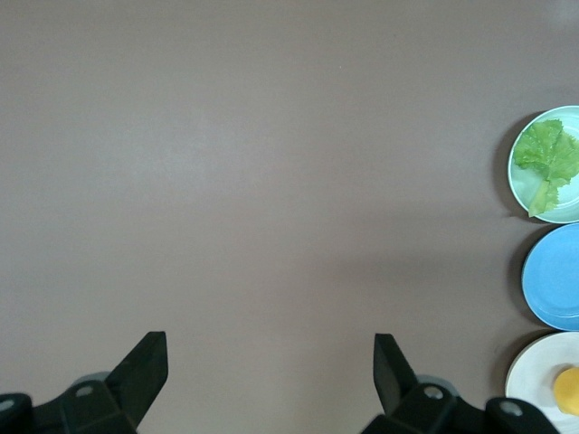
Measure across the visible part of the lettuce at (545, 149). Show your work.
Actual size ≈ 13.6 cm
Edges: (538, 122), (558, 197)
Apparent size = sqrt((558 - 538)^2 + (197 - 122)^2) = 78 px
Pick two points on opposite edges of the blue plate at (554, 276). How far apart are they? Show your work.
Actual size ≈ 17.2 cm
Edges: (550, 231), (550, 325)
Apparent size = 325 - 231 = 94 px
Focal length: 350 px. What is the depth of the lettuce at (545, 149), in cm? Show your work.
Depth = focal length * actual size / apparent size = 350 * 13.6 / 78 = 61.0 cm
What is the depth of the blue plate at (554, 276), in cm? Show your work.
Depth = focal length * actual size / apparent size = 350 * 17.2 / 94 = 64.0 cm
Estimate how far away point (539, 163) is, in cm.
59.5
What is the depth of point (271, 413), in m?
0.69
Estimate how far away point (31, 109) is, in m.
0.63
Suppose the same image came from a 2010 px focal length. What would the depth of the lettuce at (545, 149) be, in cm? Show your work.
Depth = focal length * actual size / apparent size = 2010 * 13.6 / 78 = 350.5 cm
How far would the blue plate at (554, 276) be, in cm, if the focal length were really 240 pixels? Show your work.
Depth = focal length * actual size / apparent size = 240 * 17.2 / 94 = 43.9 cm
